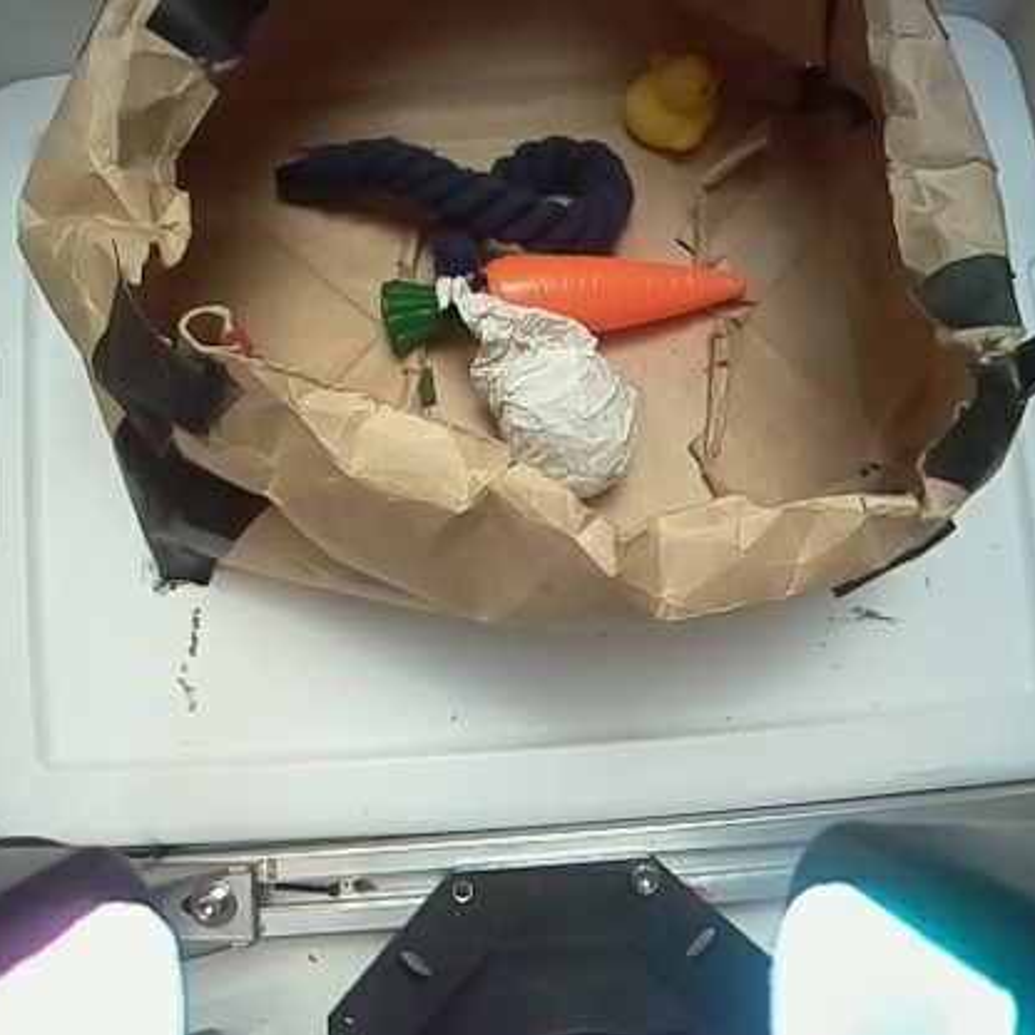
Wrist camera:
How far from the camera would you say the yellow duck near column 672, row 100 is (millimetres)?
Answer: 287 mm.
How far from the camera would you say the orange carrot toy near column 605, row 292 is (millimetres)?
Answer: 285 mm.
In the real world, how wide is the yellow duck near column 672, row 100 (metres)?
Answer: Looks like 0.032 m.
